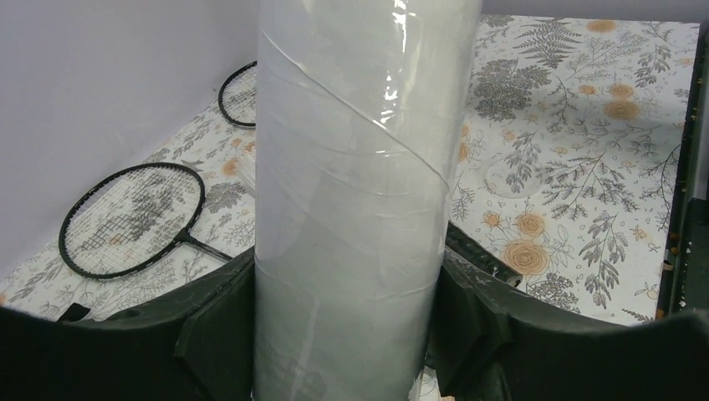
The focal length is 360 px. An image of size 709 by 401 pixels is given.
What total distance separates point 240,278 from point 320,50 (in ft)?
0.211

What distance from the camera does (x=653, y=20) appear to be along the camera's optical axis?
0.562m

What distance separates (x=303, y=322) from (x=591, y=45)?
2.129 ft

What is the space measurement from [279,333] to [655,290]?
0.355m

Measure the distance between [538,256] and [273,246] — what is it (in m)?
0.328

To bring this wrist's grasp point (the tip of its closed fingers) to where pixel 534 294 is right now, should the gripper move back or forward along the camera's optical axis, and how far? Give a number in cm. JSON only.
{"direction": "forward", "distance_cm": 18.0}

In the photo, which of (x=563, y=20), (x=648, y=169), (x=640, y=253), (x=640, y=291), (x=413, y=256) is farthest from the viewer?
(x=563, y=20)

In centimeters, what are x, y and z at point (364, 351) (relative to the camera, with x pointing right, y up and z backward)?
(0.2, -3.9, -9.6)

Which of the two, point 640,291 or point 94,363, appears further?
point 640,291

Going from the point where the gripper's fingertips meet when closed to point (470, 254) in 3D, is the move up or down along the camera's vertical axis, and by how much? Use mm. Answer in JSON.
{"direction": "down", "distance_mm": 29}

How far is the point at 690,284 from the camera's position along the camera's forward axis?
1.002 ft

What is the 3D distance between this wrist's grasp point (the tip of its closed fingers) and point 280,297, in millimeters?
56

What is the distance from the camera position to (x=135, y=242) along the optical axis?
0.478 meters

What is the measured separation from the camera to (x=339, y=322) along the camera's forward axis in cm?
9.3

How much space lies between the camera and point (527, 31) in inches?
23.90

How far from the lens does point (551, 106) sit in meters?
0.480

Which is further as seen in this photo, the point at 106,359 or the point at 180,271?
the point at 180,271

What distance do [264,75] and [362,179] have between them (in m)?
0.036

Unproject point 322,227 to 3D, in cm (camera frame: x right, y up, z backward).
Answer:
(-0.8, -0.6, -8.8)

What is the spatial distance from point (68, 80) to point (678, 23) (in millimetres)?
893

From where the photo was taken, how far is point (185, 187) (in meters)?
0.530

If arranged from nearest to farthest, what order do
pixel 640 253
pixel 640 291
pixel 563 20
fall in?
1. pixel 640 291
2. pixel 640 253
3. pixel 563 20

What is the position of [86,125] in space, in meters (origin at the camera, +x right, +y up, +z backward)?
(-0.407, 0.119, -0.537)

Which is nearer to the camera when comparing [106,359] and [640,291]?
[106,359]

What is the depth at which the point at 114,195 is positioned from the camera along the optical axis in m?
0.552

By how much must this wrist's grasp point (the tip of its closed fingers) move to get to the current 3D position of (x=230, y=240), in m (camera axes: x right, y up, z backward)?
(-0.155, -0.026, -0.299)

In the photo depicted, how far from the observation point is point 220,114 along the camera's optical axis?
642mm
